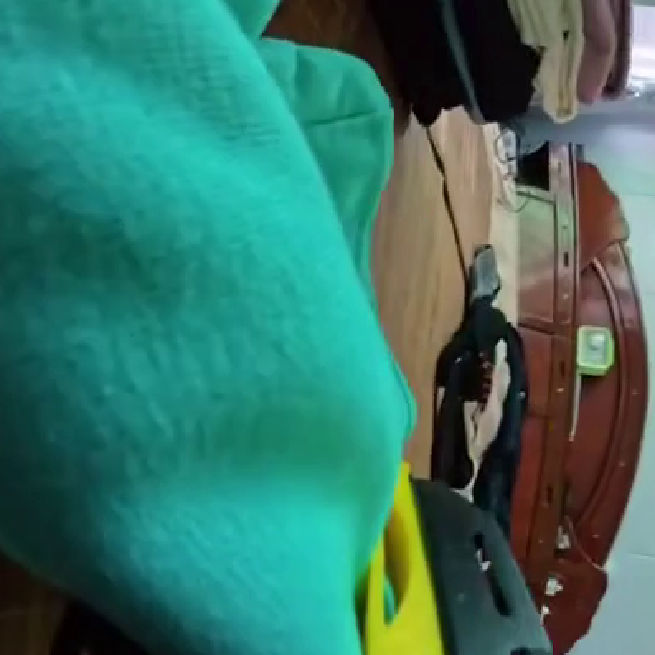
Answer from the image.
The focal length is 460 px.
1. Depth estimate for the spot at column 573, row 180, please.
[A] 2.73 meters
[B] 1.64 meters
A
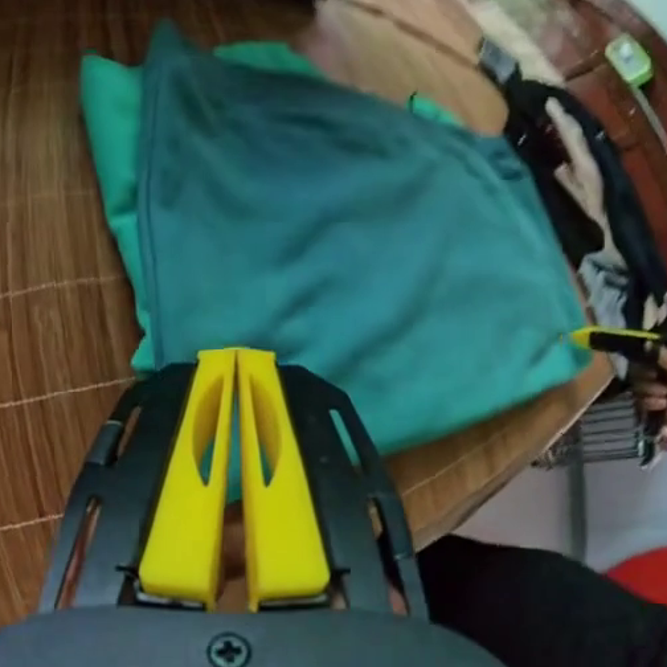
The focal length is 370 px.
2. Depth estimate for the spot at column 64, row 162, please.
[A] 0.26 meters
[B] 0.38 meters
A
